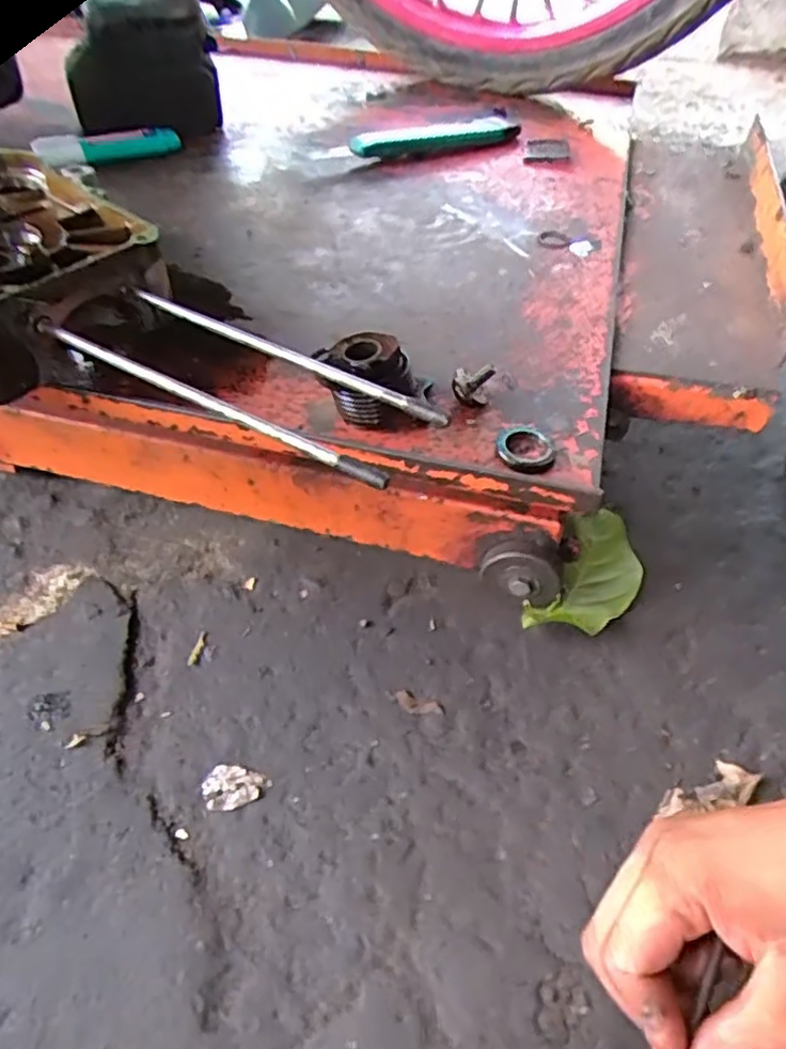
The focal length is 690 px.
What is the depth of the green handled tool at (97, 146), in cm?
51.2
